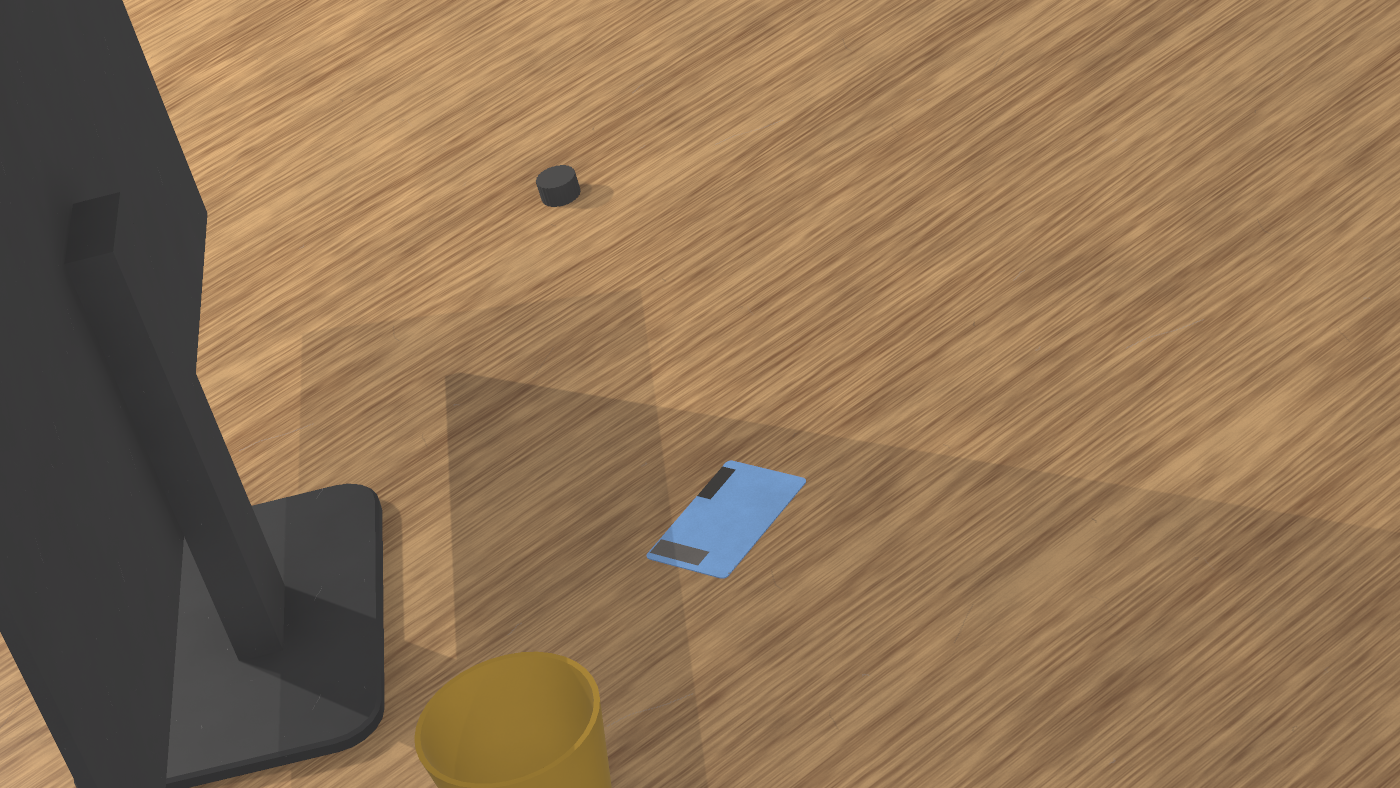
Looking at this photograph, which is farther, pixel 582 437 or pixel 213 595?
pixel 582 437

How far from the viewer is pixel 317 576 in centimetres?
169.0

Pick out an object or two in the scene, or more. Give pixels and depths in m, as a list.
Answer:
- monitor (148, 455): 1.567 m
- card (726, 519): 1.661 m

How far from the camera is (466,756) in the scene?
58.32 inches

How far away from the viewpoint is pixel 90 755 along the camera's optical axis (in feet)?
4.387

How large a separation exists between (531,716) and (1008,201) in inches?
20.49

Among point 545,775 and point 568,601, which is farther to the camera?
point 568,601

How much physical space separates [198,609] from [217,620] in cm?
1.8

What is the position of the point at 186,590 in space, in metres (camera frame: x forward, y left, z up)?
(1.708, 0.289, -0.111)

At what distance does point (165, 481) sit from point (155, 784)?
200mm

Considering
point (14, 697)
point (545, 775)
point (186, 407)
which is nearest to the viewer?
point (545, 775)

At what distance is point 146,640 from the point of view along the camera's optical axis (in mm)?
1476

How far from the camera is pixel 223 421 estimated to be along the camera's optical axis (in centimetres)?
184.8

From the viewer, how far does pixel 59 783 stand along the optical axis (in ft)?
5.308

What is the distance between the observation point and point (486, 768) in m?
1.492

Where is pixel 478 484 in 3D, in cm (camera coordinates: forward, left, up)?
(173.9, 12.7, -5.2)

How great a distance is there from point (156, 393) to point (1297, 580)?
1.915 ft

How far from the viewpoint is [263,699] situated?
1618mm
